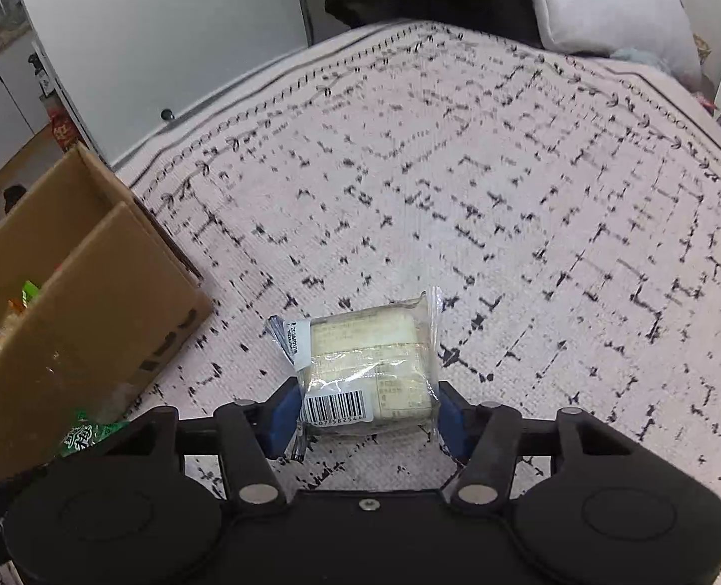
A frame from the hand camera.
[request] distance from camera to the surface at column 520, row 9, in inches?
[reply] 12.3 inches.
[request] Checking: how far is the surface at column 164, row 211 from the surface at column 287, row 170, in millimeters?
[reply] 113 millimeters.
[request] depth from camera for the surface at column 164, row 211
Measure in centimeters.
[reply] 28.1 centimeters.
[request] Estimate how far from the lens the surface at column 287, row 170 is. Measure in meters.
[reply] 0.272 meters.
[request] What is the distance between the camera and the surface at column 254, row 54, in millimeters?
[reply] 1177 millimeters.
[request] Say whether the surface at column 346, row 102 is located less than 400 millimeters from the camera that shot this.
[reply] Yes.
